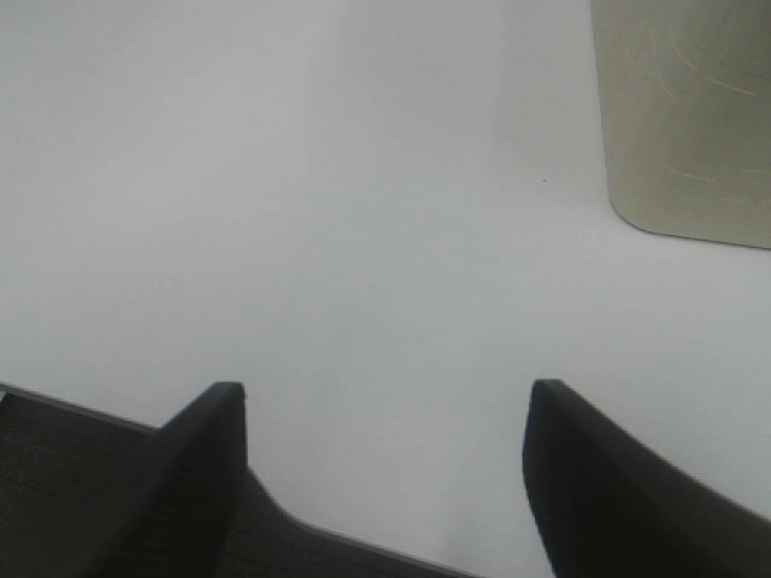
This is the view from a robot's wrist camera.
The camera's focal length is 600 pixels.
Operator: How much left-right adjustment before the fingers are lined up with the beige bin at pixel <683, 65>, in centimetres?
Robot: right: 16.7 centimeters
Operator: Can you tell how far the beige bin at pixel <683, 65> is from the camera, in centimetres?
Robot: roughly 33.2 centimeters
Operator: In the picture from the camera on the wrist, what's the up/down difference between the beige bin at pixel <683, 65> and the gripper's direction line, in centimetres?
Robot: up: 5.7 centimeters
